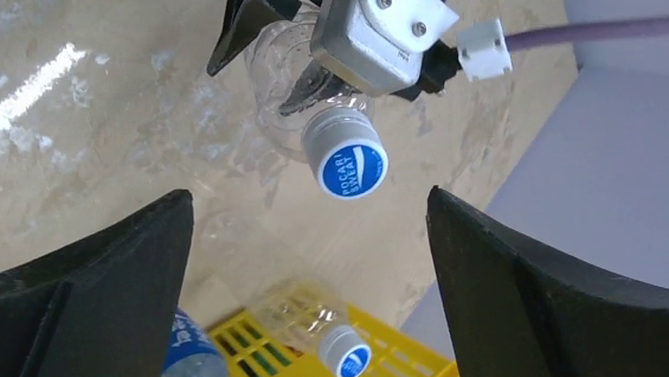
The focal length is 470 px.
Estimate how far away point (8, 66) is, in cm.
33.2
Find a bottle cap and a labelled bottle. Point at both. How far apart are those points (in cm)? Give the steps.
Bottle cap: pixel (346, 154), depth ≈ 18.3 cm
Labelled bottle: pixel (296, 307), depth ≈ 36.1 cm
Gap in the image plane ≈ 12.6 cm
Depth gap = 36.1 - 18.3 = 17.8 cm
Distance = √(gap in the image plane² + depth gap²) = √(12.6² + 17.8²) = 21.8 cm
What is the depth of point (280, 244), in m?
0.532
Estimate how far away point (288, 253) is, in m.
0.543
